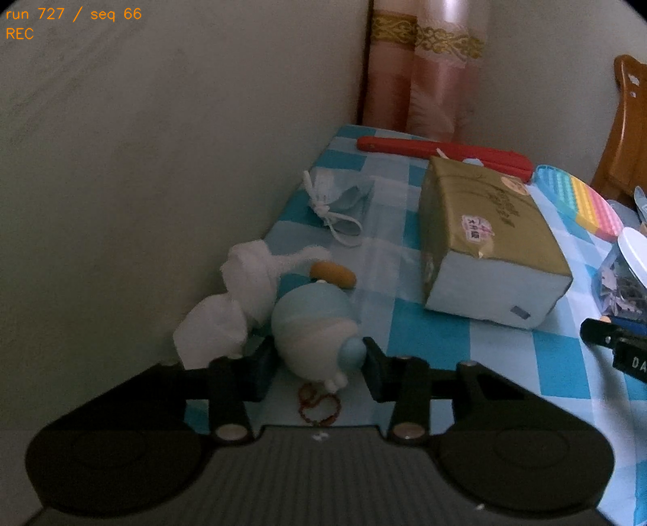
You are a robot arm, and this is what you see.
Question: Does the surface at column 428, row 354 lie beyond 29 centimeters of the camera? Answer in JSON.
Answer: {"value": false}

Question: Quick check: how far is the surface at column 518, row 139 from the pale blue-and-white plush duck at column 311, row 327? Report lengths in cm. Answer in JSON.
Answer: {"value_cm": 117.2}

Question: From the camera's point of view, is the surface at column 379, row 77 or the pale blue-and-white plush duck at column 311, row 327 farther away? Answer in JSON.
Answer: {"value": "surface at column 379, row 77"}

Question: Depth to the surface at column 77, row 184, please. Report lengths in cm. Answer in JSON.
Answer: {"value_cm": 6.7}

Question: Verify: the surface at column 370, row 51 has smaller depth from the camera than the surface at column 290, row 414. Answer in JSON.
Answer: {"value": false}

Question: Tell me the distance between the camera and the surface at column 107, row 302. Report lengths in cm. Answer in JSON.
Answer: {"value_cm": 9.1}

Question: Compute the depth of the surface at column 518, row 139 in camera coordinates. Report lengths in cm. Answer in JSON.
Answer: {"value_cm": 87.0}

